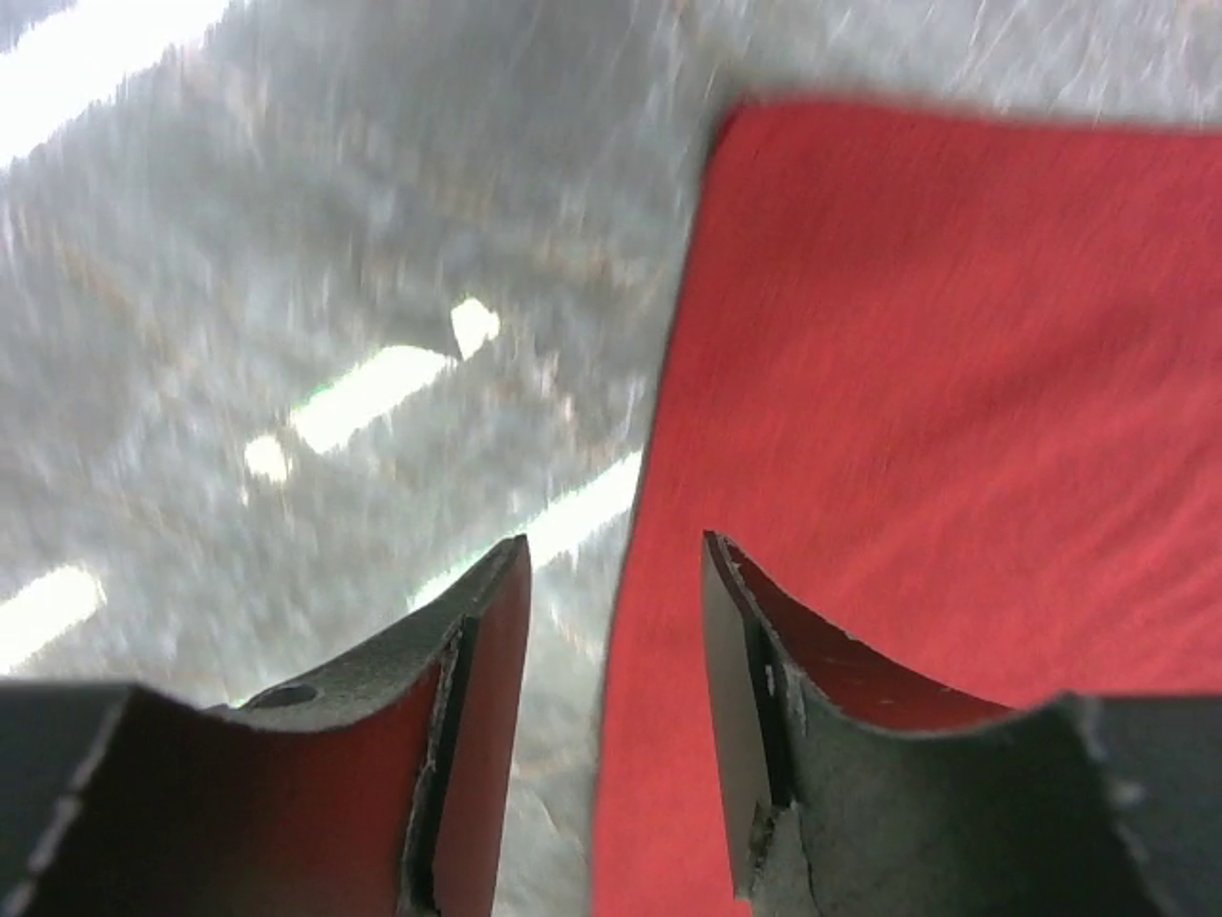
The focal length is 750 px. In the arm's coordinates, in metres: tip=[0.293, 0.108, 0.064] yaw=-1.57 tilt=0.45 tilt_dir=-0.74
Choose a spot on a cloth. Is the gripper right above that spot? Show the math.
Cloth: pixel (940, 402)
Spot straight below the gripper: (545, 422)
Gap right in the image ≈ 0.133 m
Gap up in the image ≈ -0.017 m (as if seen from straight overhead; perspective puts the point's pixel above the landing spot)
Image right, in the arm's axes = (cos(yaw), sin(yaw)) = (cos(-1.57), sin(-1.57)) = (0.001, -1.000)
Image up, in the arm's axes = (-sin(yaw), cos(yaw)) = (1.000, 0.001)
Move = gap right · image right + gap up · image up = 0.133 · (0.001, -1.000) + (-0.017) · (1.000, 0.001) = (-0.017, -0.133) m
Goal = tip + move = (0.293, 0.108) + (-0.017, -0.133) = (0.276, -0.025) m
Distance to move = √((-0.017)² + (-0.133)²) = 0.134 m
Lined up (within 0.02 m)? 0.134 ≥ 0.02, so no
